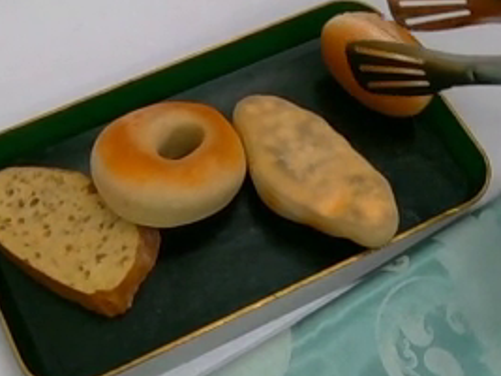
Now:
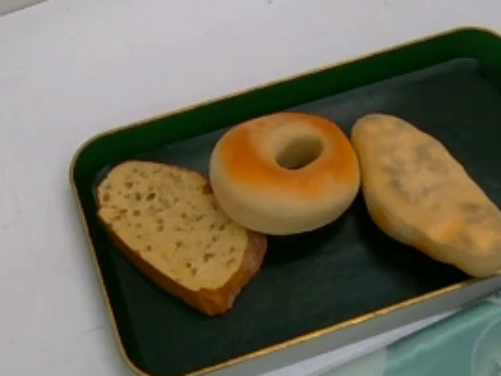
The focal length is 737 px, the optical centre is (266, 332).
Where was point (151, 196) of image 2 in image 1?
[34, 202]
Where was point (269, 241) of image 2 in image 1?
[161, 235]
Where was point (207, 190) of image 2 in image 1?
[91, 190]
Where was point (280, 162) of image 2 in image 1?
[162, 154]
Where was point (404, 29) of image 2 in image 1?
[276, 7]
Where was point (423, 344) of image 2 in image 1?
[326, 321]
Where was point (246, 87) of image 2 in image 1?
[123, 80]
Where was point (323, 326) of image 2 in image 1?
[226, 314]
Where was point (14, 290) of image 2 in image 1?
out of view
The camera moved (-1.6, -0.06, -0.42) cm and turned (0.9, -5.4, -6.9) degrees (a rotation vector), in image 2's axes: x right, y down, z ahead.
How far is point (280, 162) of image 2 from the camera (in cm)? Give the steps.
Match in image 1: (162, 154)
Lens distortion: small
Without the rotation = (162, 154) rotated by (-0.9, 5.4, 6.9) degrees = (253, 161)
Disparity in x = 253 - 280 = -27 px
Pixels from centre = 253 - 266 = -13 px
Depth = (focal length * move right - pixels from centre * move ahead) / disparity = (737 * (-1.6) - (-13) * (-0.42)) / (-27) = (-1179.2 - 5.46) / (-27) = -1184.66 / (-27) = 43.9 cm
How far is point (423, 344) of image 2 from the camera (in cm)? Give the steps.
Match in image 1: (326, 321)
Lens distortion: small
Without the rotation = (326, 321) rotated by (-0.9, 5.4, 6.9) degrees = (397, 344)
Disparity in x = 397 - 423 = -26 px
Pixels from centre = 397 - 266 = 131 px
Depth = (focal length * move right - pixels from centre * move ahead) / disparity = (737 * (-1.6) - 131 * (-0.42)) / (-26) = (-1179.2 - (-55.02)) / (-26) = -1124.18 / (-26) = 43.2 cm
